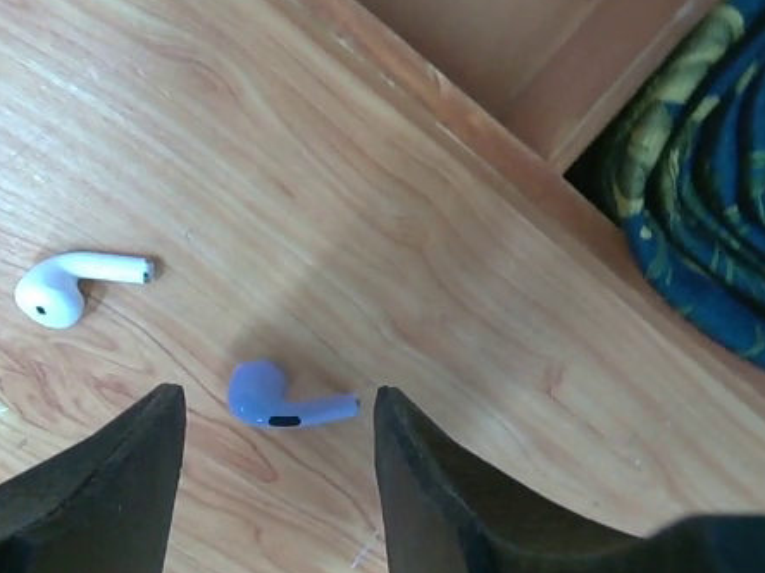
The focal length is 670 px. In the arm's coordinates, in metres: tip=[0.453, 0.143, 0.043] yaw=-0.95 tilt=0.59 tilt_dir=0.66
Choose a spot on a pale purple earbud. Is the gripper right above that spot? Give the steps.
Pale purple earbud: at (255, 401)
Going straight down, the gripper lands at: (282, 371)
Gap right in the picture: about -0.006 m
Gap up in the picture: about -0.005 m
Picture right, in the arm's axes = (cos(yaw), sin(yaw)) = (cos(-0.95), sin(-0.95)) = (0.582, -0.813)
Picture up, in the arm's axes = (-sin(yaw), cos(yaw)) = (0.813, 0.582)
Move = gap right * picture right + gap up * picture up = -0.006 * (0.582, -0.813) + (-0.005) * (0.813, 0.582) = (-0.008, 0.002) m
Target = tip + move = (0.453, 0.143) + (-0.008, 0.002) = (0.445, 0.145) m
Distance to move = sqrt((-0.008)^2 + 0.002^2) = 0.008 m
Lined up (within 0.02 m)? 0.008 < 0.02, so yes
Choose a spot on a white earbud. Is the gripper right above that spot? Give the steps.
White earbud: at (49, 295)
Going straight down, the gripper lands at: (282, 371)
Gap right in the picture: about -0.054 m
Gap up in the picture: about 0.021 m
Picture right, in the arm's axes = (cos(yaw), sin(yaw)) = (cos(-0.95), sin(-0.95)) = (0.582, -0.813)
Picture up, in the arm's axes = (-sin(yaw), cos(yaw)) = (0.813, 0.582)
Move = gap right * picture right + gap up * picture up = -0.054 * (0.582, -0.813) + 0.021 * (0.813, 0.582) = (-0.014, 0.056) m
Target = tip + move = (0.453, 0.143) + (-0.014, 0.056) = (0.439, 0.199) m
Distance to move = sqrt((-0.014)^2 + 0.056^2) = 0.058 m
Lined up (within 0.02 m)? 0.058 >= 0.02, so no
